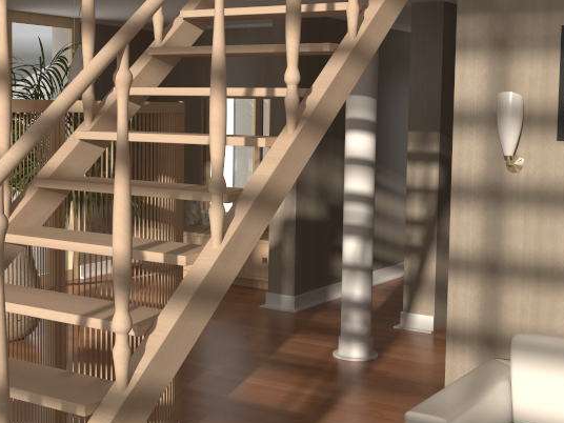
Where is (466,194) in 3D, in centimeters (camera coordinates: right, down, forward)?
(84, -8, 426)

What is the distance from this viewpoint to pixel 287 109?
3114 mm

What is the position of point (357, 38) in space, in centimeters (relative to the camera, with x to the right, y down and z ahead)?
(28, -64, 344)

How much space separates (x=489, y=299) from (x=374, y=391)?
139 centimetres

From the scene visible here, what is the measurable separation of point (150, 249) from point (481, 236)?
1.90m

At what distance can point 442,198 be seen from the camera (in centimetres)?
684

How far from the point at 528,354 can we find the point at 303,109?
1380mm

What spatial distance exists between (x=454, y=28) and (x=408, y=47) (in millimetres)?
2209

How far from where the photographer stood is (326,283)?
7.94 metres

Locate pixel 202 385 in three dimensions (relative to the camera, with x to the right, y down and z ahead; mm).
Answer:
(-464, 1014, 5474)

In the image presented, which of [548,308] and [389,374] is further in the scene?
[389,374]

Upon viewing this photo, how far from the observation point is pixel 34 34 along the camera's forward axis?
8053mm

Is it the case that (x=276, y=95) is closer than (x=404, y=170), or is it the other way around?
(x=276, y=95)

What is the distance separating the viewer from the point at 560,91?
3978 mm

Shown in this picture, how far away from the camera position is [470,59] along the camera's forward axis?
420 cm

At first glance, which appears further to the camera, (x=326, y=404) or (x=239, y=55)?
(x=326, y=404)

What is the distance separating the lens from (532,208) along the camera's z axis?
162 inches

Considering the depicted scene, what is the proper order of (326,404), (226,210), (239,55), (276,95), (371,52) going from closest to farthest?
1. (276,95)
2. (371,52)
3. (239,55)
4. (326,404)
5. (226,210)

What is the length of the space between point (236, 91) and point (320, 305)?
14.9ft

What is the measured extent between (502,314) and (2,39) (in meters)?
2.45

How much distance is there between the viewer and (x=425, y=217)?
6.83 metres

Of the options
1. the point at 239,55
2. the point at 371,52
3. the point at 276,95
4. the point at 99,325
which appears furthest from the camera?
the point at 239,55

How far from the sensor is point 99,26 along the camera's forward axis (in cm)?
870
